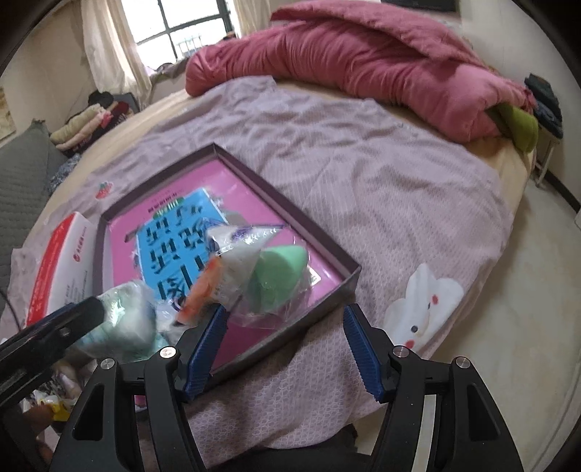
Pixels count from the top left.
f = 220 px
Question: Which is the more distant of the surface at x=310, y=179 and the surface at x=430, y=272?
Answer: surface at x=310, y=179

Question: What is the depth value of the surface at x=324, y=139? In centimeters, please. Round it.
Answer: 30

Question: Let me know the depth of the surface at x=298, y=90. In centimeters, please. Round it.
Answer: 56

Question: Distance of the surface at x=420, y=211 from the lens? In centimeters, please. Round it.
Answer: 20

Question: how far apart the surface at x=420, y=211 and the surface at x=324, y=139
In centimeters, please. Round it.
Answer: 18

